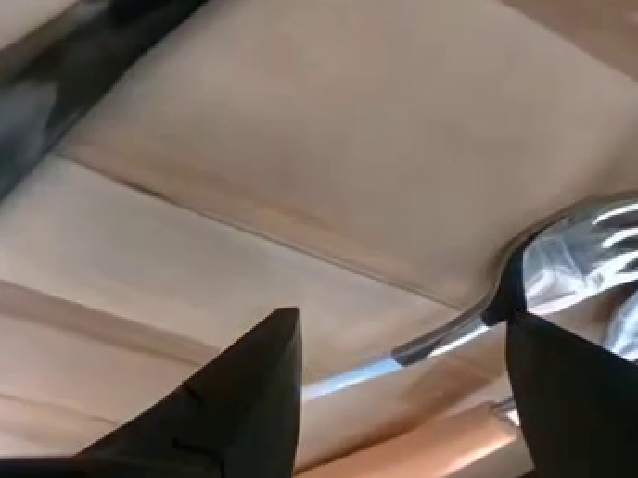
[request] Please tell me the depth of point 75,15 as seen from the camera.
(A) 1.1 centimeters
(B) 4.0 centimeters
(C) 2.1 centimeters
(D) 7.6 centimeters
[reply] (D)
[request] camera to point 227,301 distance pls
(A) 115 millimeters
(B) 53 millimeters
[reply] (A)
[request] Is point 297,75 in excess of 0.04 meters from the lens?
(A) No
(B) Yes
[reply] (B)
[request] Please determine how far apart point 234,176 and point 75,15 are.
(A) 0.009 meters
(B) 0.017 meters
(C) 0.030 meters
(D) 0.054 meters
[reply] (C)
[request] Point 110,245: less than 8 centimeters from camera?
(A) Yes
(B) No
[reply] (B)
